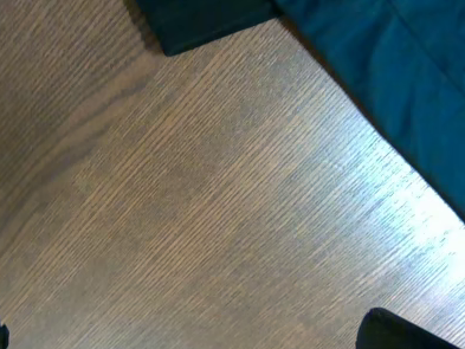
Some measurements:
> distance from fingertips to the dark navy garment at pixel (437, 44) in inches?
8.6 in
